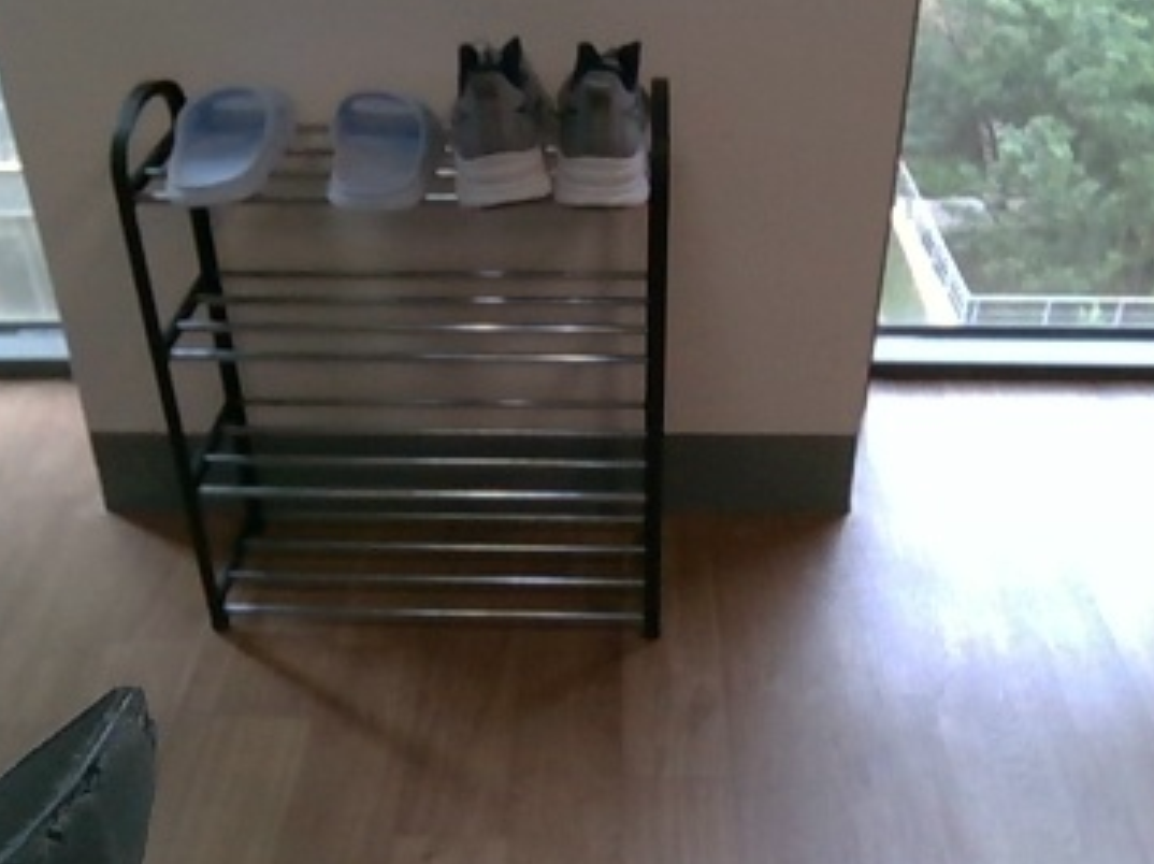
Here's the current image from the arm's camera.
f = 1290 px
1. What is the longest measurement of the grey knit sneaker at x=501, y=127 in cm? Return JSON.
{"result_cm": 14.1}
2. How wide is the grey knit sneaker at x=501, y=127, for grasping purposes in cm? Return JSON.
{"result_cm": 8.9}
3. How far back from the lens is the grey knit sneaker at x=501, y=127 in cm? Return JSON.
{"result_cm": 117.2}
